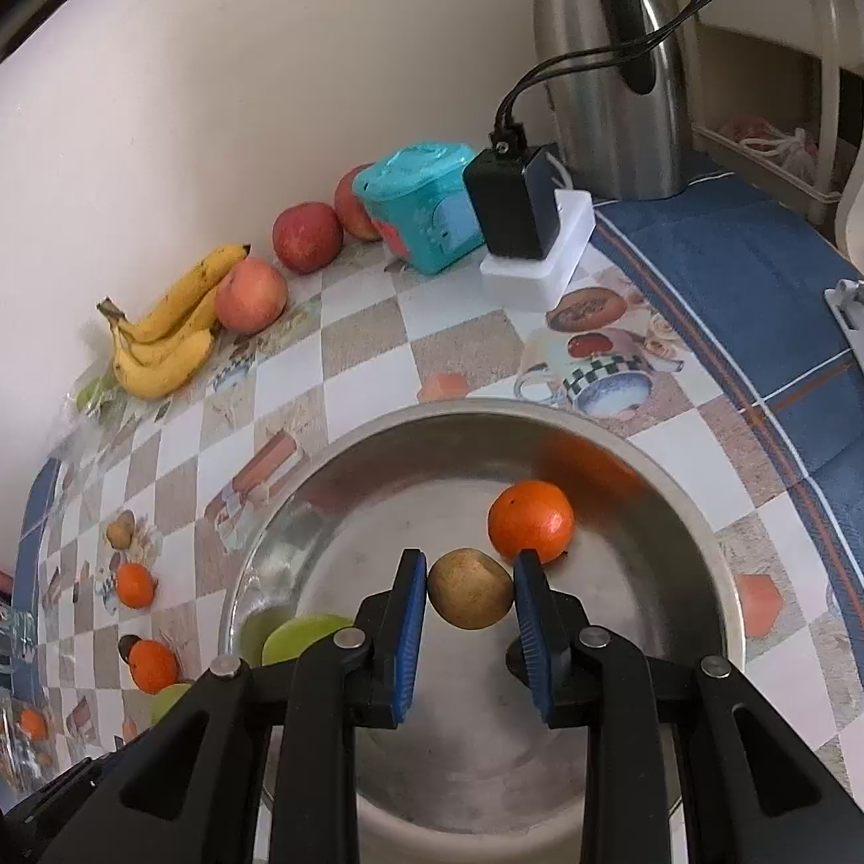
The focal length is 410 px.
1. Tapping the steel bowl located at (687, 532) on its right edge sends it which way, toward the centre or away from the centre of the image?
toward the centre
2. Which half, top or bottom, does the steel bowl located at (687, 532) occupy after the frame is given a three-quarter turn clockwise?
top
